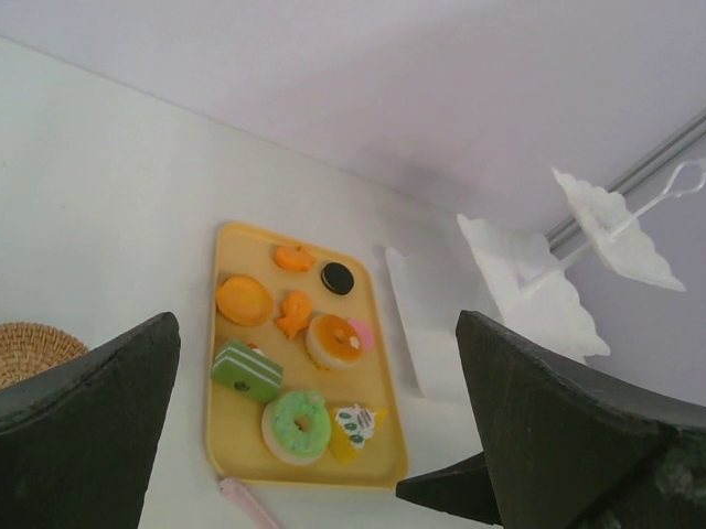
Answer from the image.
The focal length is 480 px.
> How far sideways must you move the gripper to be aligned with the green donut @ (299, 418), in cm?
Roughly 2 centimeters left for the green donut @ (299, 418).
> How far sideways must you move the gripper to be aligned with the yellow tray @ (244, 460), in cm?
Roughly 7 centimeters left for the yellow tray @ (244, 460).
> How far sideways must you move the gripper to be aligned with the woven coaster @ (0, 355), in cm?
Roughly 20 centimeters left for the woven coaster @ (0, 355).
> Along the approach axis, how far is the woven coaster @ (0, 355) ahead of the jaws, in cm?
Estimated 6 centimeters.
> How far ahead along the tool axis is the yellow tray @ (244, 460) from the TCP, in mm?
It's 54 millimeters.
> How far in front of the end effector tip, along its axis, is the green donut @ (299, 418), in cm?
Approximately 10 centimeters.
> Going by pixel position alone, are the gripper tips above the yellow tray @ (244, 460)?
Yes.
